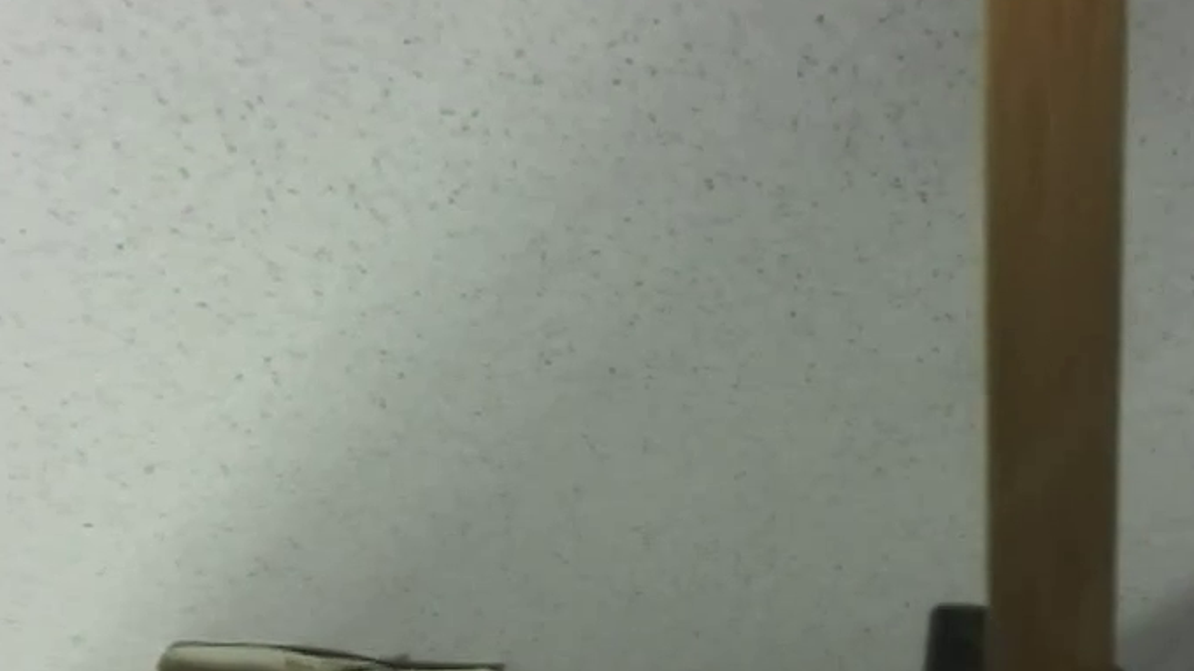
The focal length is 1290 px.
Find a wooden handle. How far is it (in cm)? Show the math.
Pixel: (1033, 97)
Opposite edges: (987, 426), (1115, 426)
Span in pixels = 1115 - 987 = 128 px
Real span: about 1.2 cm
Depth = focal length * real span / span in pixels = 1290 * 1.2 / 128 = 12.1 cm
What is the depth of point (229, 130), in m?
0.327
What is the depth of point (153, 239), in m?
0.353
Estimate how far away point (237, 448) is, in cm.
42.4
